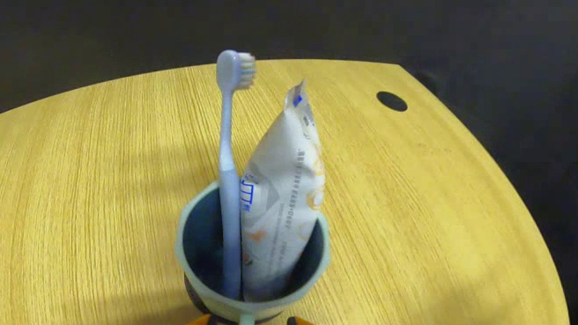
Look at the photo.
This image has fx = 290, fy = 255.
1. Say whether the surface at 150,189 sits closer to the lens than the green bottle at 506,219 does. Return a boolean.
No green bottle visible
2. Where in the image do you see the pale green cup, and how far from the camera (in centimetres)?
217,303, 13 cm
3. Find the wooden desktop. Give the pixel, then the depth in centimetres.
41,233, 20 cm
